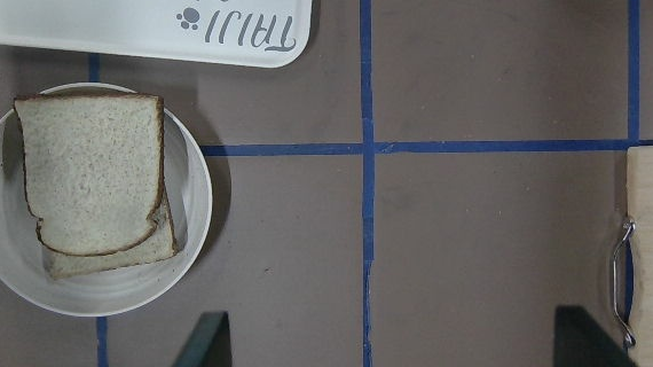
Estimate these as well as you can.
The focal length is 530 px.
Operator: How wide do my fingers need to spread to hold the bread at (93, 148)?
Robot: 4.3 inches.
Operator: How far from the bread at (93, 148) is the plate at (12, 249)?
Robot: 5.2 inches.
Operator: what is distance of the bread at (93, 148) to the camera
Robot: 16.9 inches.
